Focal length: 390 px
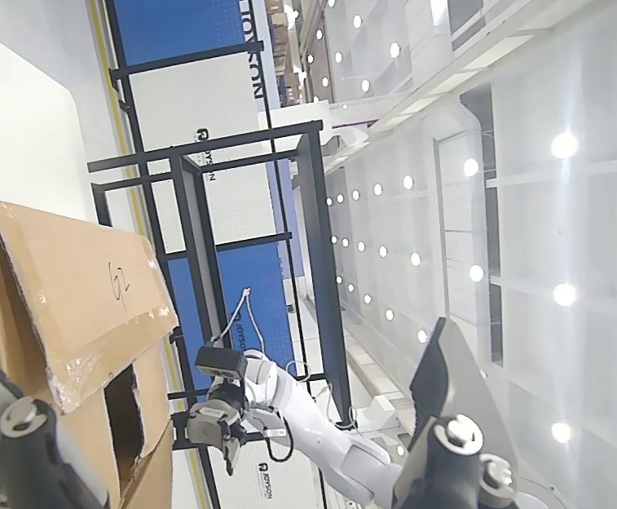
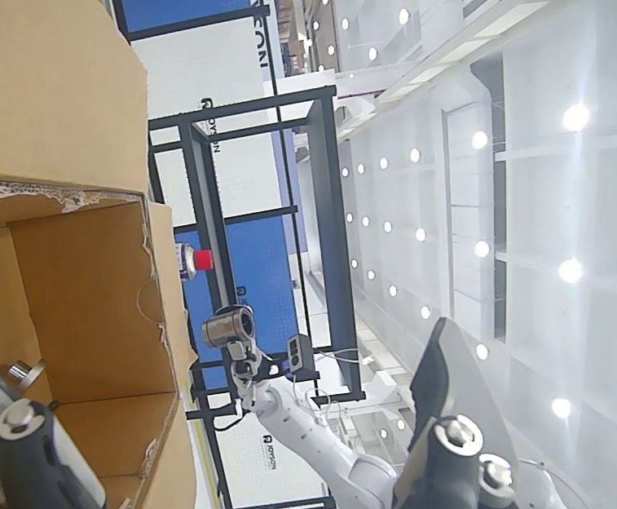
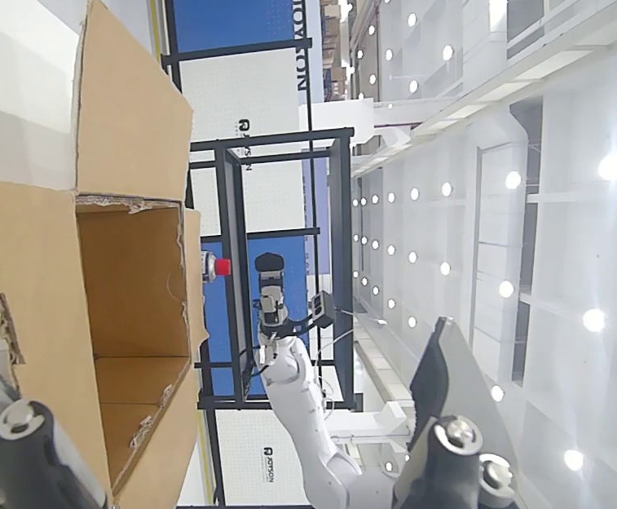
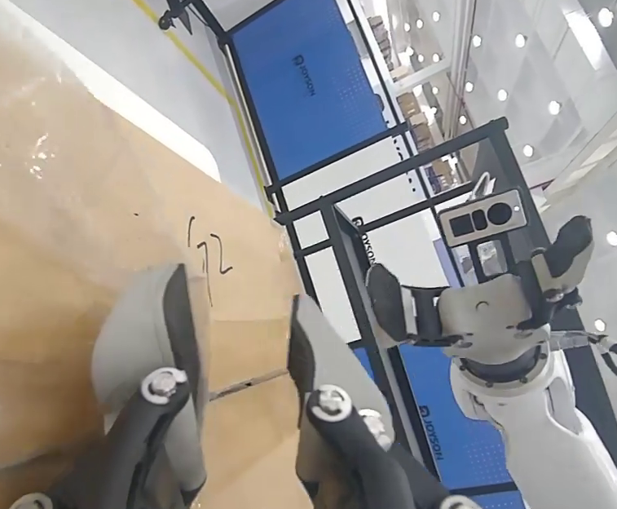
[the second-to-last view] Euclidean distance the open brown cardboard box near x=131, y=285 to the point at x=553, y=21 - 18 feet
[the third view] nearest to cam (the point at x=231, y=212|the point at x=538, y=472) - the point at x=231, y=212
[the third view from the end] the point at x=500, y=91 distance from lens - 17 feet
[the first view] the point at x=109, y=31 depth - 9 feet
